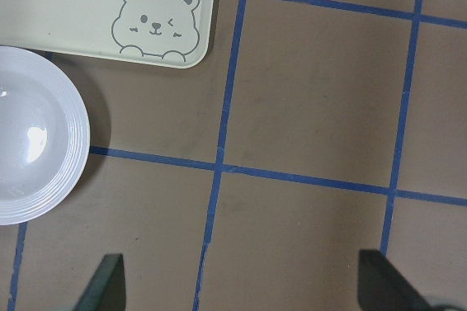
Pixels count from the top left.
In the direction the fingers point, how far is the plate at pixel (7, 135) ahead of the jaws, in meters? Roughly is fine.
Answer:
Around 0.34 m forward.
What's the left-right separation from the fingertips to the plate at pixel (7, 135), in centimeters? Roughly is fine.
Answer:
About 28 cm left.
